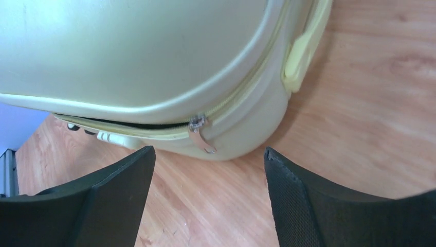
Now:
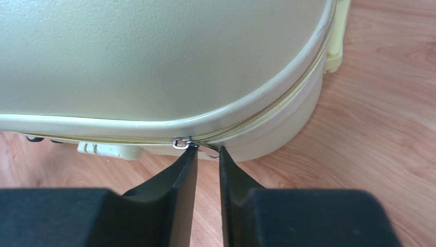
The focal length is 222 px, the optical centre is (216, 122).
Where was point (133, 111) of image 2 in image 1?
[135, 102]
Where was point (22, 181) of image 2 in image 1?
[51, 186]
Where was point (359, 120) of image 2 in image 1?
[334, 124]
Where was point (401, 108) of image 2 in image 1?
[369, 112]
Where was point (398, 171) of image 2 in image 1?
[365, 166]
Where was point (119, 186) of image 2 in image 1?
hidden
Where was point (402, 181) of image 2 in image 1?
[368, 174]
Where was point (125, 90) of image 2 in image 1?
[129, 85]
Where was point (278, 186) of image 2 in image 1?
[264, 182]
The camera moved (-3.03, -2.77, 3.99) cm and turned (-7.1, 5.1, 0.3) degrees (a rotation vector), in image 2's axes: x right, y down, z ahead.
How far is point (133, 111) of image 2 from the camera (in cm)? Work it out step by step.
Match in image 1: (135, 102)
Lens distortion: small
With the camera's turn undone = (135, 102) rotated by (7.1, -5.1, -0.3) degrees = (110, 73)
Parallax in y = 73 − 111 = -38 px
Pixels from centre = 73 − 122 = -49 px
Depth = (focal length × move down − pixels from centre × move ahead) / parallax = (222 × (-2.77) − (-49) × 3.99) / (-38) = (-614.94 − (-195.51)) / (-38) = -419.43 / (-38) = 11.0 cm
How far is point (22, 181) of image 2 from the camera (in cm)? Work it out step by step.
Match in image 1: (51, 186)
Lens distortion: small
With the camera's turn undone = (51, 186) rotated by (7.1, -5.1, -0.3) degrees = (24, 162)
Parallax in y = 162 − 181 = -19 px
Pixels from centre = 162 − 122 = 40 px
Depth = (focal length × move down − pixels from centre × move ahead) / parallax = (222 × (-2.77) − 40 × 3.99) / (-19) = (-614.94 − 159.6) / (-19) = -774.54 / (-19) = 40.8 cm
